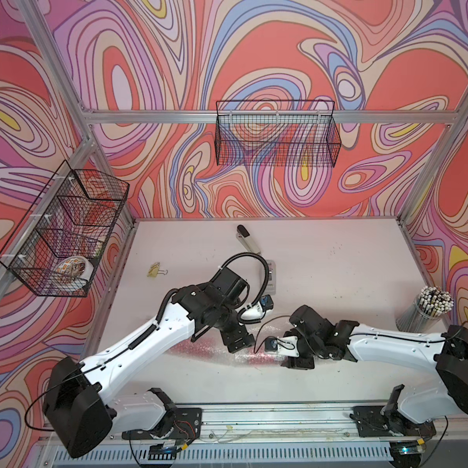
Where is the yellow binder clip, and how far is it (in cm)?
(153, 272), 103.5 cm
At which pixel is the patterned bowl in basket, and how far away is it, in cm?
(75, 272), 73.3 cm
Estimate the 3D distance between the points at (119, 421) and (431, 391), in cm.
57.8
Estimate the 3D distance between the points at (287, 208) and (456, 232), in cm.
61.1
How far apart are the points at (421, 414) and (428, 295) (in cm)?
31.6
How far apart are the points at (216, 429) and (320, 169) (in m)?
0.915
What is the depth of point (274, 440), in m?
0.734
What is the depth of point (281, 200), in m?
1.200
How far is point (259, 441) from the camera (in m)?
0.736
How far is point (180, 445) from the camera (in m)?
0.713
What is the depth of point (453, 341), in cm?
47.9
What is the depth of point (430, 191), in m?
1.086
